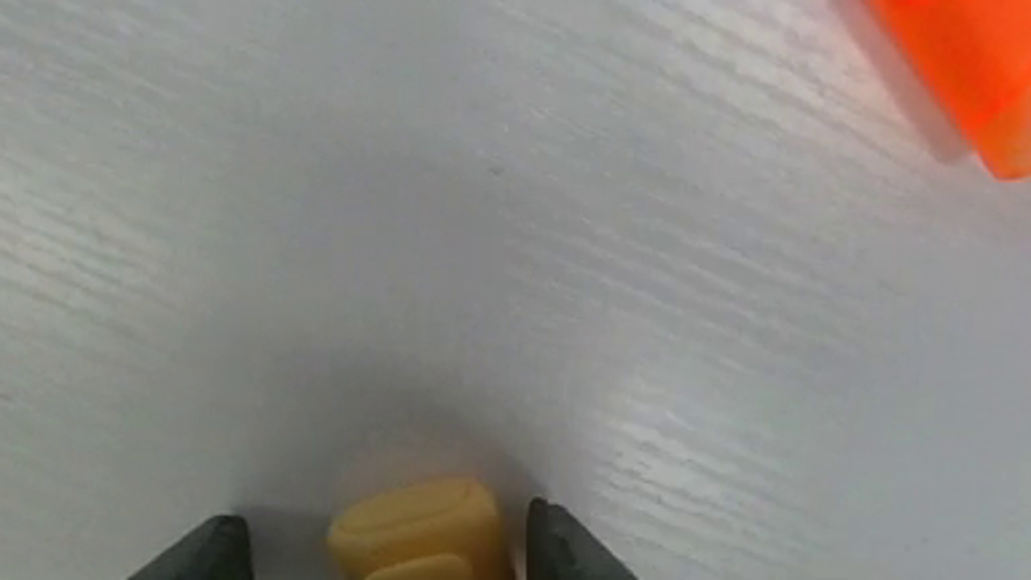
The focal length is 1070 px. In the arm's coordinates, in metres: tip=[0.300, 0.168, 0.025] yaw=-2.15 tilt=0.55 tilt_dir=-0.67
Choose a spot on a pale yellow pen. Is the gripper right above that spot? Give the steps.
Pale yellow pen: at (422, 549)
Spot straight below the gripper: (386, 531)
Error right in the image ≈ 0.004 m
Error up in the image ≈ 0.004 m
Image right, in the arm's axes = (cos(yaw), sin(yaw)) = (cos(-2.15), sin(-2.15)) = (-0.547, -0.837)
Image up, in the arm's axes = (-sin(yaw), cos(yaw)) = (0.837, -0.547)
Move = error right × image right + error up × image up = 0.004 × (-0.547, -0.837) + 0.004 × (0.837, -0.547) = (0.001, -0.006) m
Target = tip + move = (0.300, 0.168) + (0.001, -0.006) = (0.301, 0.162) m
Length of the move = √(0.001² + (-0.006)²) = 0.006 m
Lined up (within 0.02 m)? 0.006 < 0.02, so yes
